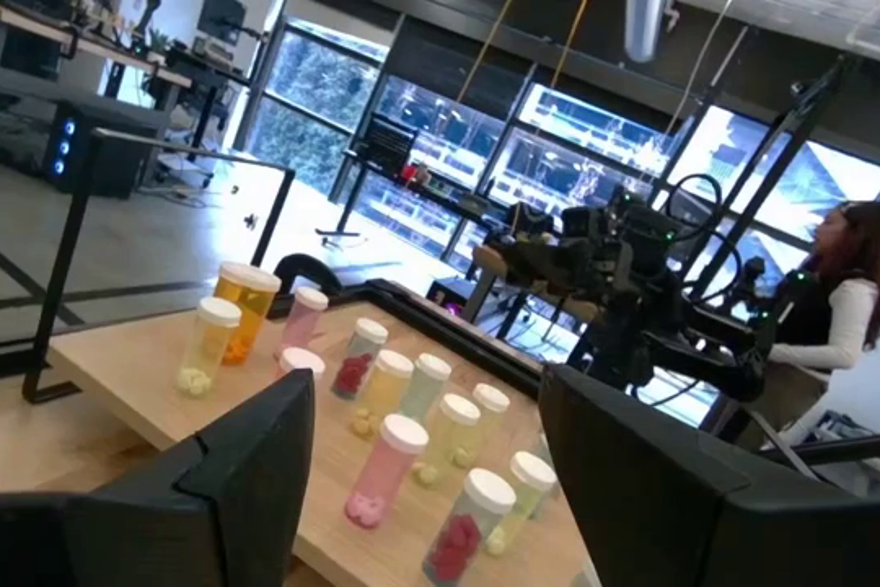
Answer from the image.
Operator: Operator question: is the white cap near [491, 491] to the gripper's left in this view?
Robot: No
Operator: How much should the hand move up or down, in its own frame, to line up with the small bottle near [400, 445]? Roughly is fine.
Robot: Down: 0.11 meters
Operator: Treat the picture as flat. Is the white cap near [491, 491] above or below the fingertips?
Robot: Below
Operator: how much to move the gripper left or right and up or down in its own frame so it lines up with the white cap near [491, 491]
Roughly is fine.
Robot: Right: 0.05 meters, down: 0.13 meters
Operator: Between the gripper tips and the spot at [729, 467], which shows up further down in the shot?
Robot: The spot at [729, 467]
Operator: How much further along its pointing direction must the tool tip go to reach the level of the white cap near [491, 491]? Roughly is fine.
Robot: Approximately 0.12 meters
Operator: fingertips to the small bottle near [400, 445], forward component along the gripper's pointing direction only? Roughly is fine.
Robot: Approximately 0.14 meters
